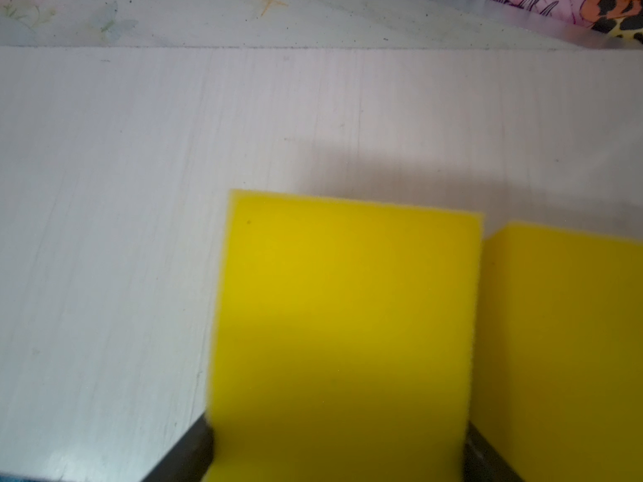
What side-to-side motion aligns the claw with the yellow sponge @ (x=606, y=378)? right by 8.3 cm
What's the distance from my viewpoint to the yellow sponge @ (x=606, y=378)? 8.3 cm
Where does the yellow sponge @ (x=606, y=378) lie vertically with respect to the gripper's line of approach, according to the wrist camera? up by 1.7 cm
